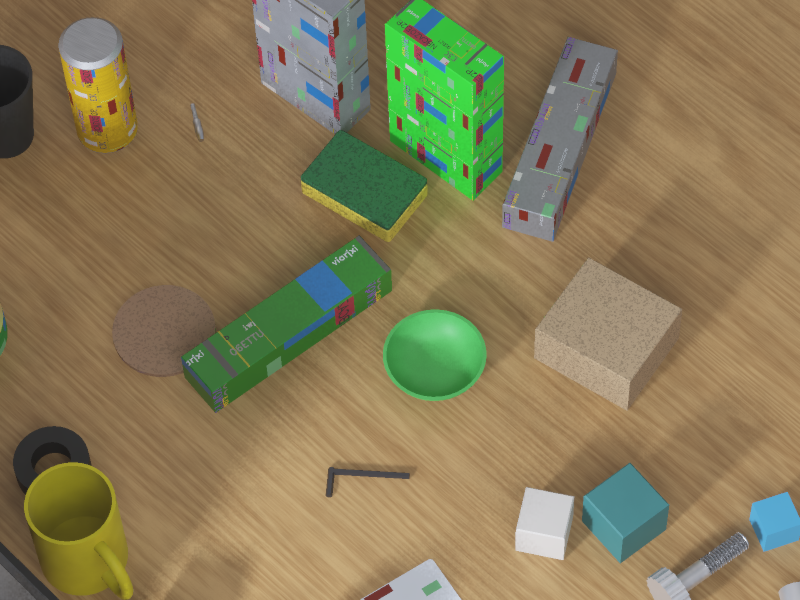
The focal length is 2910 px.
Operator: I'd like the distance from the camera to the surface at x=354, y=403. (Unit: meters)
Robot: 2.38 m
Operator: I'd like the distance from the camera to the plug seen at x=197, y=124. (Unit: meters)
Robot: 2.51 m
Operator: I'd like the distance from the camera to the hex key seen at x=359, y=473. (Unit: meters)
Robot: 2.34 m
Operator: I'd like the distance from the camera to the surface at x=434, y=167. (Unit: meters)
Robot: 2.48 m
